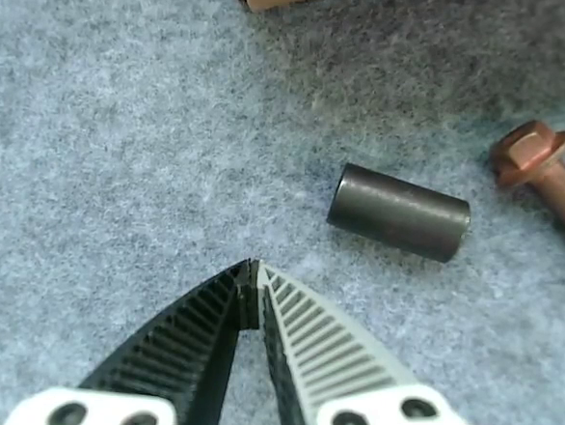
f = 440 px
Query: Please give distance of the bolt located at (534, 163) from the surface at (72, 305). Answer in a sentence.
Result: From the bolt located at (534, 163) to the surface at (72, 305) it is 12.6 cm.
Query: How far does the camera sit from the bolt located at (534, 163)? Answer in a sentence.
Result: From the look of it, the bolt located at (534, 163) is 10.1 cm from the camera.
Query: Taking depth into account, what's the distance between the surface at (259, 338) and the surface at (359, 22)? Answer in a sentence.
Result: Measured in 3D, the distance from the surface at (259, 338) to the surface at (359, 22) is 9.1 cm.
